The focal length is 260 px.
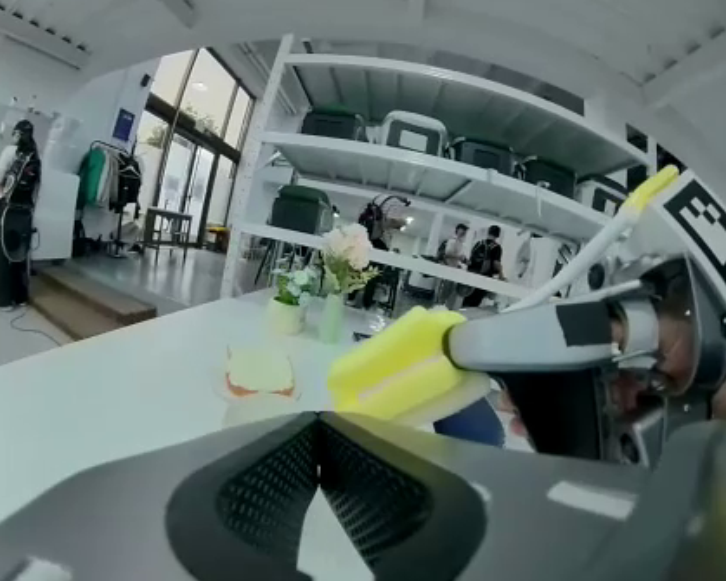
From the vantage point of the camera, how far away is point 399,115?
3.428 feet

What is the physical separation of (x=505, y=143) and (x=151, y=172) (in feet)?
16.292

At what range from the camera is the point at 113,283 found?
1.753 meters

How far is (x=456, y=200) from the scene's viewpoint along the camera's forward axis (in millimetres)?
1451

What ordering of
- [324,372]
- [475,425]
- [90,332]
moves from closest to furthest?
1. [475,425]
2. [324,372]
3. [90,332]

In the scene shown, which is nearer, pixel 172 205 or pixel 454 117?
pixel 454 117

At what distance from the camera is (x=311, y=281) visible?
598 millimetres

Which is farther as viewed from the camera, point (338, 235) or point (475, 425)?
point (338, 235)

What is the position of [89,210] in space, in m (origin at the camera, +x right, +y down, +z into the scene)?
(-3.266, -0.996, 2.058)

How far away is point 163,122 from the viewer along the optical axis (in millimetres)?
3265

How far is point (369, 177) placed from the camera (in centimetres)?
142.3

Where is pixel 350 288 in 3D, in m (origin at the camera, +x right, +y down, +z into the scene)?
(-0.027, -0.004, 0.599)

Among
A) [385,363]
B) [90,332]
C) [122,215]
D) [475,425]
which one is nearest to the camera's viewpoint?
[385,363]

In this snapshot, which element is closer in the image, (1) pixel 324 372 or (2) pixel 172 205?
(1) pixel 324 372

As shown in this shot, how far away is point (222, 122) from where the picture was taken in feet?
15.665

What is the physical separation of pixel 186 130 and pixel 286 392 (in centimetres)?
569.4

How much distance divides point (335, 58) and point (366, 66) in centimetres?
15.2

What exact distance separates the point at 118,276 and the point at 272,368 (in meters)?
2.696

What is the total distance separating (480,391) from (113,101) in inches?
179.59

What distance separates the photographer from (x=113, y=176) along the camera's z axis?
2177 mm

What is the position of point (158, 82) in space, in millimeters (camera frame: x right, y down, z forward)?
(-3228, -3511, 2793)

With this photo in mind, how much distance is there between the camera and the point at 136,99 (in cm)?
235.7

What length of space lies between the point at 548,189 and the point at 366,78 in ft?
3.289
